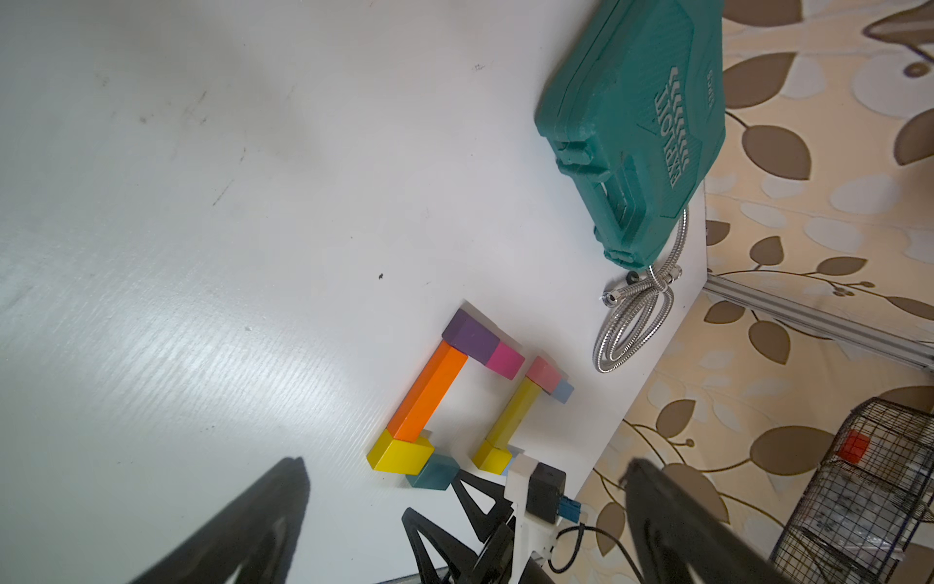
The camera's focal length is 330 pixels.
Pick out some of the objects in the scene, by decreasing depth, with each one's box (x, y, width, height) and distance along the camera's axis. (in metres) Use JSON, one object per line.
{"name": "metal shower hose", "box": [593, 208, 95, 165], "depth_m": 0.528}
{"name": "pink block", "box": [526, 356, 37, 38], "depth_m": 0.402}
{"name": "yellow block", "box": [486, 378, 57, 71], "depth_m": 0.396}
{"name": "pink block", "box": [486, 341, 39, 39], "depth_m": 0.340}
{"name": "orange block", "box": [387, 340, 81, 102], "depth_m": 0.285}
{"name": "purple block", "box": [442, 309, 58, 56], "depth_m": 0.285}
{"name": "yellow block", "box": [367, 430, 67, 45], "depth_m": 0.283}
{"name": "green plastic tool case", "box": [536, 0, 189, 270], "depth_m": 0.258}

